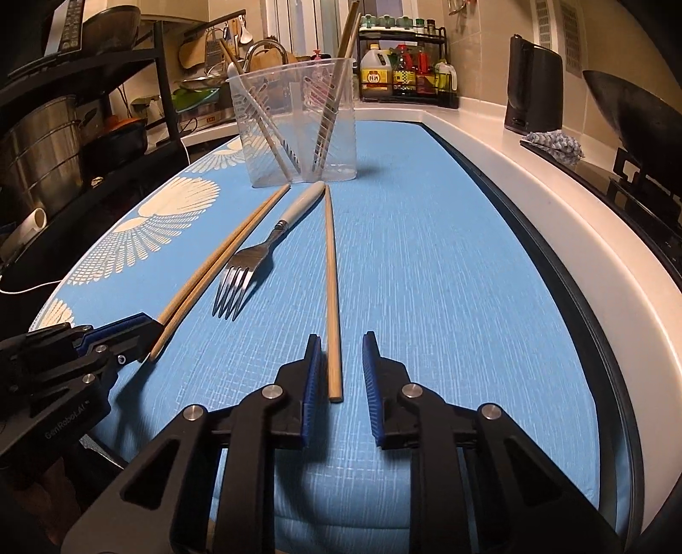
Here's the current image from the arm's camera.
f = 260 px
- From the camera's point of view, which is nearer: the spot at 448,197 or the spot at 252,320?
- The spot at 252,320 sits closer.
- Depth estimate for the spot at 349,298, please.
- 0.158 m or so.
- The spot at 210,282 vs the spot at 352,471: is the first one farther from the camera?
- yes
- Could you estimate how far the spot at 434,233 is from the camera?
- Estimated at 0.206 m.
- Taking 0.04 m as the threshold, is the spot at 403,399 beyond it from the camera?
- yes
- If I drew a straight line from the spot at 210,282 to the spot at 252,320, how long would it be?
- That's roughly 0.059 m.
